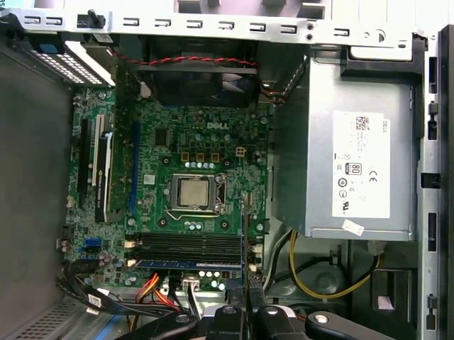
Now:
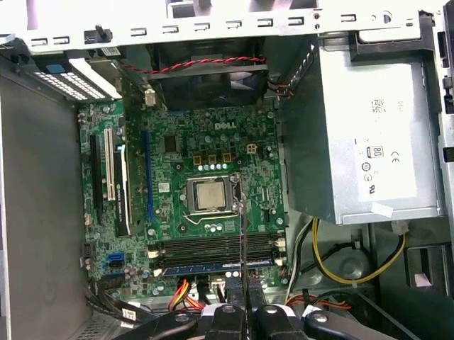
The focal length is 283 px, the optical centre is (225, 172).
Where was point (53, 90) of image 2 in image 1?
[50, 70]
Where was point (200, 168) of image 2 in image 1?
[187, 164]
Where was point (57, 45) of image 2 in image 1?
[50, 25]
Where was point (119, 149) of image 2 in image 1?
[106, 135]
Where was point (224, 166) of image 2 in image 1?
[211, 165]
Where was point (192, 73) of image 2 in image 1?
[182, 69]
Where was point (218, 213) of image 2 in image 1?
[199, 211]
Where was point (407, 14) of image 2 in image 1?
[401, 35]
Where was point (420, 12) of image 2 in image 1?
[414, 35]
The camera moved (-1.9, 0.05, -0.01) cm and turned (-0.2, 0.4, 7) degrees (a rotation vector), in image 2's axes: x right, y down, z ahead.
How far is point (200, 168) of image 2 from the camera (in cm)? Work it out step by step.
Same point in image 1: (187, 164)
Lens distortion: small
Corrected for the turn = (187, 164) rotated by (0.2, -0.4, -7) degrees = (184, 168)
Disparity in x = 184 - 200 = -16 px
Pixels from centre = 184 - 225 = -41 px
Depth = (focal length · move right - pixels from centre · move ahead) / disparity = (283 · (-1.9) - (-41) · (-0.01)) / (-16) = (-537.7 - 0.41) / (-16) = -538.11 / (-16) = 33.6 cm
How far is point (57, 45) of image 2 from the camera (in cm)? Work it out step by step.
Same point in image 1: (50, 25)
Lens distortion: small
Corrected for the turn = (50, 25) rotated by (0.2, -0.4, -7) degrees = (30, 46)
Disparity in x = 30 - 57 = -27 px
Pixels from centre = 30 - 225 = -195 px
Depth = (focal length · move right - pixels from centre · move ahead) / disparity = (283 · (-1.9) - (-195) · (-0.01)) / (-27) = (-537.7 - 1.95) / (-27) = -539.65 / (-27) = 20.0 cm
